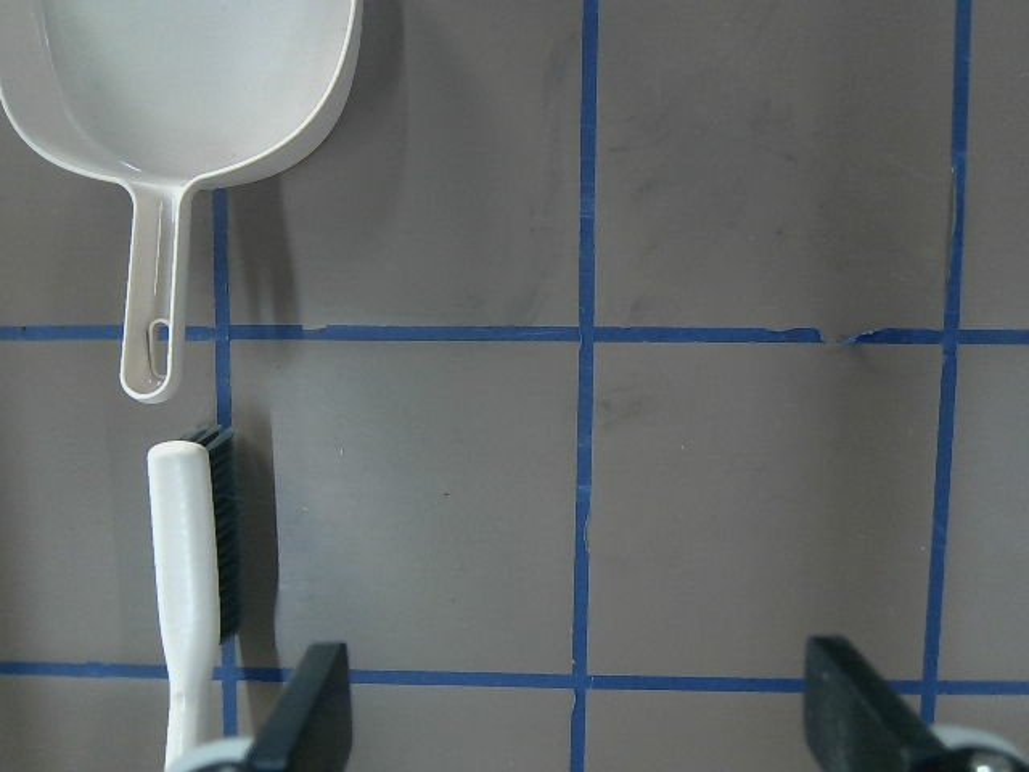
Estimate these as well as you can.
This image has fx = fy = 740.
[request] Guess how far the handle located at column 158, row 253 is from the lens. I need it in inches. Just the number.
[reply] 17.0
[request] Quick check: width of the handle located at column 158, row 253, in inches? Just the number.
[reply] 1.3
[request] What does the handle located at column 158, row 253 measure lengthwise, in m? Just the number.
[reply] 0.124
